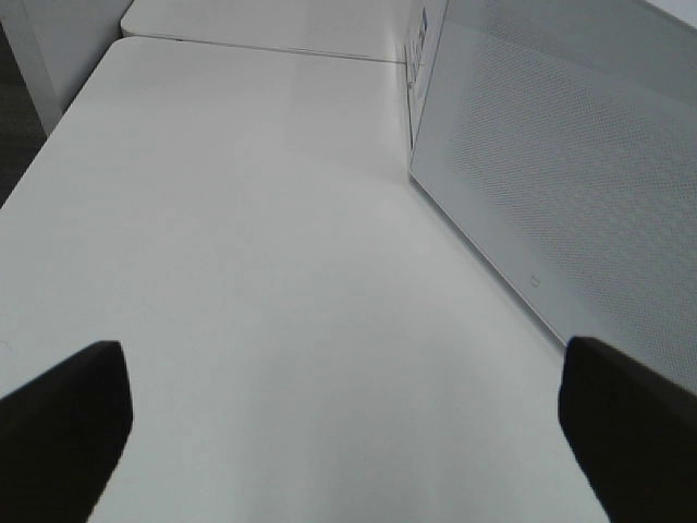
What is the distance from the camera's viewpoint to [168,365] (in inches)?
14.81

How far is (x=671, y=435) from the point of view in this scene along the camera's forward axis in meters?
0.086

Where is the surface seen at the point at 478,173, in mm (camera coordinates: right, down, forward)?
(108, -52, 440)

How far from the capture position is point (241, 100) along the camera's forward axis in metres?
0.611

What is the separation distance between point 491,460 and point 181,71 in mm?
536

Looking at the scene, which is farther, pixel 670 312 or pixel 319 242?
pixel 319 242

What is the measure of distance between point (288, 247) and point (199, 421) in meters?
0.163

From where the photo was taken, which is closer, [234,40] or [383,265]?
[383,265]

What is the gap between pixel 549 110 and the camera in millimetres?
355

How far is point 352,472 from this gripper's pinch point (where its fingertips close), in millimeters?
242

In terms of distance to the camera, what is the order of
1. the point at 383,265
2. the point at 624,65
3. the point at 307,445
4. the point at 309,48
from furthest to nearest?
the point at 309,48 → the point at 383,265 → the point at 307,445 → the point at 624,65

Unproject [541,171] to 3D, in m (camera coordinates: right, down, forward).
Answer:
(0.136, -0.046, 0.377)

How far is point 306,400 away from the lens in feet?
1.199

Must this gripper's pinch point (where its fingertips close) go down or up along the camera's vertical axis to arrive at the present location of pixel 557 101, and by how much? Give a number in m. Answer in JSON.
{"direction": "up", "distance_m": 0.119}

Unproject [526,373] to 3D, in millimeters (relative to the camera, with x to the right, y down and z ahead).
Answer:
(132, 99, 397)

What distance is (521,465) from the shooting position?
0.348 metres

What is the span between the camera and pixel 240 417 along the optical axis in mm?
354

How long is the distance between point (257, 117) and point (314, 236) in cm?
19.0

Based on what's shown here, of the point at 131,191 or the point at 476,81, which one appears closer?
the point at 476,81

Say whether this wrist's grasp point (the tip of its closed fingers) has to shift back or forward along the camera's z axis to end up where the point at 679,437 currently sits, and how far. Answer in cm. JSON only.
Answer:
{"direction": "back", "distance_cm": 3.7}

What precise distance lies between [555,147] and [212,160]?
32.5 cm

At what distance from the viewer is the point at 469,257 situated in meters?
0.473

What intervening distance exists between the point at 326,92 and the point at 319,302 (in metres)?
0.307

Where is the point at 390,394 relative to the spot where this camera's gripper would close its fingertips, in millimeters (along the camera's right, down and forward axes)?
(31, 77, 253)

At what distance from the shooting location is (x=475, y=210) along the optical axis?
459mm

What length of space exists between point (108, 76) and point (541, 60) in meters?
0.491

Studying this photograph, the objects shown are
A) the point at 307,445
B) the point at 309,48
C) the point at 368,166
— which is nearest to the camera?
the point at 307,445
